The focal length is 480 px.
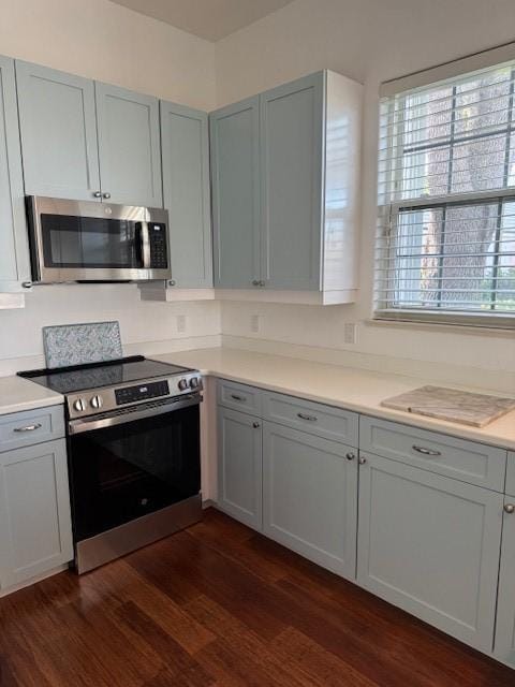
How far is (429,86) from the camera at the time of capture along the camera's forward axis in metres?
2.27

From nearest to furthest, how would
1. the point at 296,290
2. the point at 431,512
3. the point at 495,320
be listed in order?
the point at 431,512 < the point at 495,320 < the point at 296,290

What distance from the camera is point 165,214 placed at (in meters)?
2.76

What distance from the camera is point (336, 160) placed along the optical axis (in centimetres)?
240

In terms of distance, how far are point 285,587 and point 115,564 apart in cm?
87

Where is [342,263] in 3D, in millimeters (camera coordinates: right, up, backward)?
(448, 419, -2529)

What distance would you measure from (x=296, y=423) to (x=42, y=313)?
1.52 metres

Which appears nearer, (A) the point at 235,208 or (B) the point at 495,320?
(B) the point at 495,320

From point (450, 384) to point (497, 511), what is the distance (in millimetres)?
742

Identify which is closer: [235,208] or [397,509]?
[397,509]

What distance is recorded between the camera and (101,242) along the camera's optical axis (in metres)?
2.49

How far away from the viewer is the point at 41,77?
2242 millimetres

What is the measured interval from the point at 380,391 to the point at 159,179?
66.6 inches

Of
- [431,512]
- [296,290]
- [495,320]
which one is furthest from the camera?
[296,290]

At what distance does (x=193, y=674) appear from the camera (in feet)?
5.80

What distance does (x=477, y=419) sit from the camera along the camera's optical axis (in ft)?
5.63

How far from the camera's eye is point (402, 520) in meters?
1.93

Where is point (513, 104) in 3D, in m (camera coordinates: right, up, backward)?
(1.08, 1.01, -2.04)

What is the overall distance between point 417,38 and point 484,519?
2.14 m

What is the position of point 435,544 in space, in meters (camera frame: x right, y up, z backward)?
(0.68, -0.77, -1.84)

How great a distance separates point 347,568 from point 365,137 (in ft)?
6.96

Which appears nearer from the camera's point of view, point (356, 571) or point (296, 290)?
point (356, 571)

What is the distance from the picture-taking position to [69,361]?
2.75 metres
